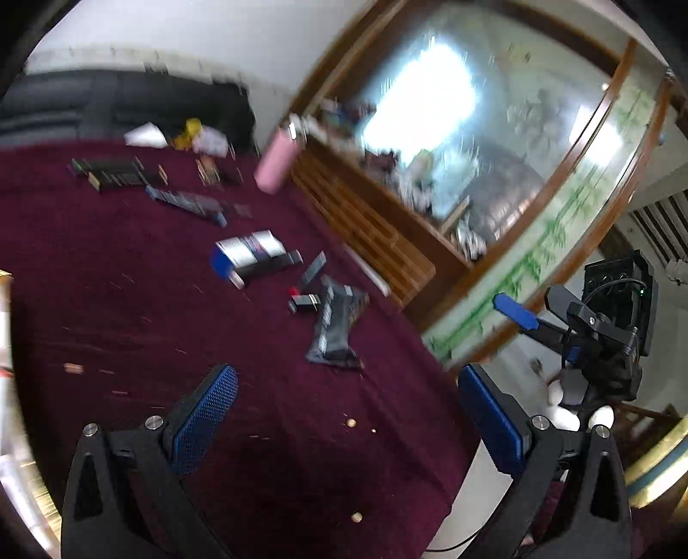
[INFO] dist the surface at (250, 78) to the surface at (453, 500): 2020 millimeters
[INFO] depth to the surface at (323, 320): 339 millimeters
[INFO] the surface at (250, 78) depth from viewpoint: 1183 millimeters
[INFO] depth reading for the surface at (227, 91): 1063 millimeters
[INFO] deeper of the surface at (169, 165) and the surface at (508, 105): the surface at (508, 105)
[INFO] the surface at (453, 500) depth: 249 millimeters
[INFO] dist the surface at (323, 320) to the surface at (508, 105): 1209 millimeters
